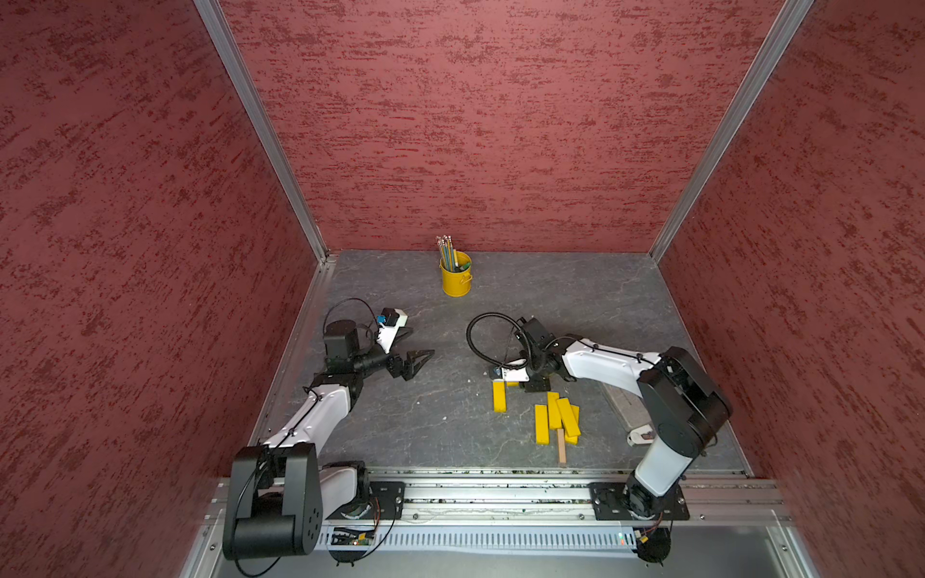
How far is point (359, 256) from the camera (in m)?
1.231
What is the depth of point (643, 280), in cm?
117.5
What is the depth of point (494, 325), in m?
1.054
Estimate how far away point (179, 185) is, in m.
0.668
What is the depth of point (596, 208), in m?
1.119
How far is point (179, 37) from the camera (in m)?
0.673
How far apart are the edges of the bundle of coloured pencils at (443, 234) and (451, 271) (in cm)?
11.4
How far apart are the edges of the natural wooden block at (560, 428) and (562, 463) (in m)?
0.075
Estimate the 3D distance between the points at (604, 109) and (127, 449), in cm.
118.5
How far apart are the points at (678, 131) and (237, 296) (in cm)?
119.6
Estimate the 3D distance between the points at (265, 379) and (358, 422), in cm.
30.3
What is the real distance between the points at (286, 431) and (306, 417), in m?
0.034
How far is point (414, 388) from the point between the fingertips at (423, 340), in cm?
16.9
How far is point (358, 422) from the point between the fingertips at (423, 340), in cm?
26.9
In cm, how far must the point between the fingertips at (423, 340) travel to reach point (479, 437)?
27.1
